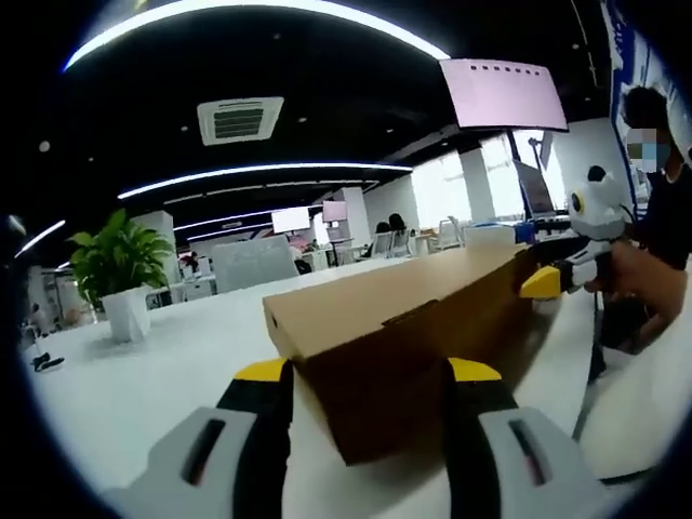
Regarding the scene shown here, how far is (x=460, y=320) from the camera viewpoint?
13.8 cm

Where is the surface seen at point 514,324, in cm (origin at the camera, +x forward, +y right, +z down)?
(20.9, 17.1, 7.1)

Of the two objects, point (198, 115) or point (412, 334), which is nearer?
point (412, 334)

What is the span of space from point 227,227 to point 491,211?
6448 mm

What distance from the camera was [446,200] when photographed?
5.099 metres

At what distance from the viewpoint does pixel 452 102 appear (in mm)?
713

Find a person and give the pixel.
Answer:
[665, 205]

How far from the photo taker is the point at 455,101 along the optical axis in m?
0.705

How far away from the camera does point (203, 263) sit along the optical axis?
4182 mm

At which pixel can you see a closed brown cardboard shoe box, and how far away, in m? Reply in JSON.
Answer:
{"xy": [400, 315], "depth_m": 0.115}

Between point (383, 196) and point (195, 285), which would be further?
point (383, 196)

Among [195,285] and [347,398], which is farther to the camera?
[195,285]

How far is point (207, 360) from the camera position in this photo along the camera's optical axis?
26.0cm

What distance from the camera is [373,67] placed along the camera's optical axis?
187.2 cm

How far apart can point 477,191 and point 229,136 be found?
477.4 centimetres

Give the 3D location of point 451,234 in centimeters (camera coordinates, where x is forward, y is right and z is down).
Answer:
(390.1, 160.7, -51.6)

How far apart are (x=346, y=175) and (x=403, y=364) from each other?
582.7 cm

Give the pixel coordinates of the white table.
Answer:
[130, 378]

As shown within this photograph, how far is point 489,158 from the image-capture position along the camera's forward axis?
158.03 inches

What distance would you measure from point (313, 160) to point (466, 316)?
463.6 centimetres
